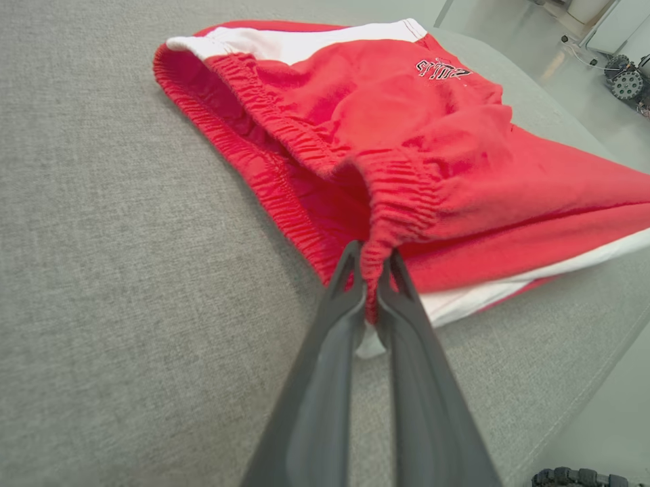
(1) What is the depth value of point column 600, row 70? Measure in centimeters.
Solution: The depth is 232.7 centimeters.
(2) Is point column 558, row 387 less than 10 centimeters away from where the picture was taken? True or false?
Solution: False.
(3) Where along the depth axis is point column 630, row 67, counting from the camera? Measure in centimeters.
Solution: 192.3 centimeters, roughly.
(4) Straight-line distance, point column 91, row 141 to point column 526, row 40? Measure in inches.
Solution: Around 115.1 inches.
